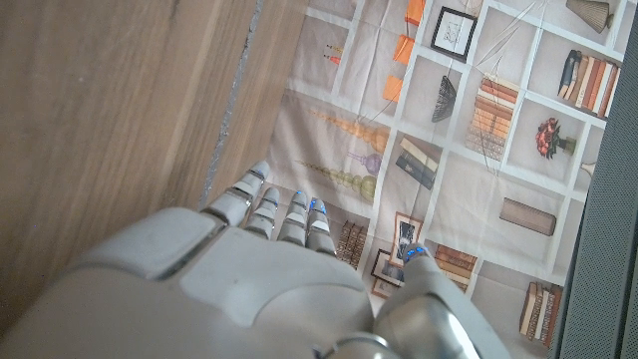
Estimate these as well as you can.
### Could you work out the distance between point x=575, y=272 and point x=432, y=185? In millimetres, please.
1142 mm

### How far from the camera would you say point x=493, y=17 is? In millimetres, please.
548 mm

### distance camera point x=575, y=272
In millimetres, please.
1061 mm

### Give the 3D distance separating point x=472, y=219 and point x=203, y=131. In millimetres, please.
591 mm

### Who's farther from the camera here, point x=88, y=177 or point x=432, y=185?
point x=432, y=185

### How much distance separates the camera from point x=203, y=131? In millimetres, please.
214 mm

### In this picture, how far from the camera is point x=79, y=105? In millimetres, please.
102 mm

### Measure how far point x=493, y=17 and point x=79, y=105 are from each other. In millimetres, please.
778 mm

